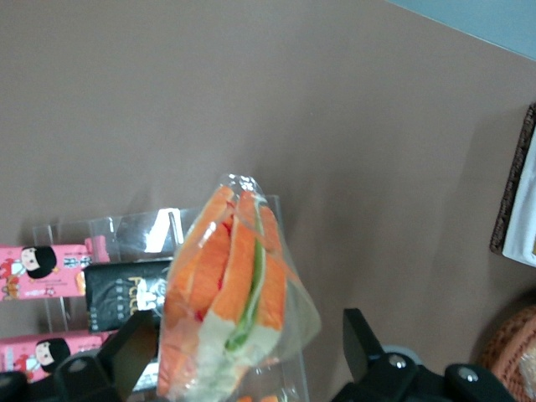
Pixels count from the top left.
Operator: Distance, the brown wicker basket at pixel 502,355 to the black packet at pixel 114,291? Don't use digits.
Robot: forty-one centimetres
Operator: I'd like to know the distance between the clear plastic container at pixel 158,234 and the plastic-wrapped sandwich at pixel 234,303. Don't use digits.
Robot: twenty-six centimetres
